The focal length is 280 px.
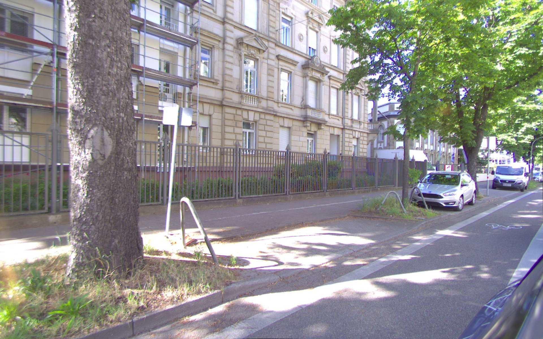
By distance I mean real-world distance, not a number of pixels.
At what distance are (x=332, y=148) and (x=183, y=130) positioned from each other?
1463cm

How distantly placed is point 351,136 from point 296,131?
23.6 feet

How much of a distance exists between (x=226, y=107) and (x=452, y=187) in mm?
11644

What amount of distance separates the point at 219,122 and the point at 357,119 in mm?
14782

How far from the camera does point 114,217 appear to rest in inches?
275

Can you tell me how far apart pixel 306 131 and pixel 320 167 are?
6854mm

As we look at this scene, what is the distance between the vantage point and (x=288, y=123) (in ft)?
64.9

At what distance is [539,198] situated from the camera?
15.5 metres

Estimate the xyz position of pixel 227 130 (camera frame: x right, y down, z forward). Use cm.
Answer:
(-235, -198, 1623)

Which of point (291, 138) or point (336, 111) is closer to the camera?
point (291, 138)

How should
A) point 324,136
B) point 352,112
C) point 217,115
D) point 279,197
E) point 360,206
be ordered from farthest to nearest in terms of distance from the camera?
point 352,112
point 324,136
point 217,115
point 279,197
point 360,206

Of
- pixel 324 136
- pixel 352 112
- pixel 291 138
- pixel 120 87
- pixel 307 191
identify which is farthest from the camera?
pixel 352 112

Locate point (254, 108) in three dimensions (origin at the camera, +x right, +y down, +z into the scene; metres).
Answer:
(-0.84, -3.46, 17.36)

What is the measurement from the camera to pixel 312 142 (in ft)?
73.7

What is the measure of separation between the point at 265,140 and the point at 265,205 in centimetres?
898

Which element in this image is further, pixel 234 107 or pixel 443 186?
pixel 234 107

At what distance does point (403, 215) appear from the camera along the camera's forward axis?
856 centimetres

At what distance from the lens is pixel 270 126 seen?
18425mm

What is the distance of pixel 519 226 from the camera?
7620 millimetres

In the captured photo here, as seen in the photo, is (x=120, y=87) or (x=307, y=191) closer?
(x=120, y=87)

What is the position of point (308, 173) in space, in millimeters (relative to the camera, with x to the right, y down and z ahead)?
(1993, 309, 13571)

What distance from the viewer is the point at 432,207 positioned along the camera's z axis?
35.6 feet

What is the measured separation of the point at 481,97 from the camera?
15.3 m
